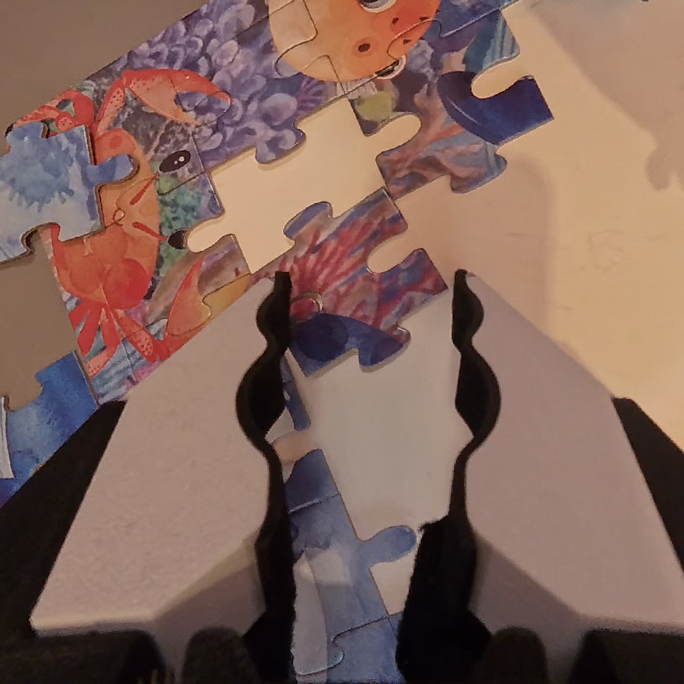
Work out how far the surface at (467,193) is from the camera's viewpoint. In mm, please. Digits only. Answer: 153
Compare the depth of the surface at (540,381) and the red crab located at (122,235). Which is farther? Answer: red crab located at (122,235)
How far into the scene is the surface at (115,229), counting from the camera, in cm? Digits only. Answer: 18.4
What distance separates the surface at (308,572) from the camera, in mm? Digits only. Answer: 162
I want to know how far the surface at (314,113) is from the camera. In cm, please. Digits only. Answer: 16.6
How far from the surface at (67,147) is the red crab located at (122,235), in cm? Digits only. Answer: 3.4
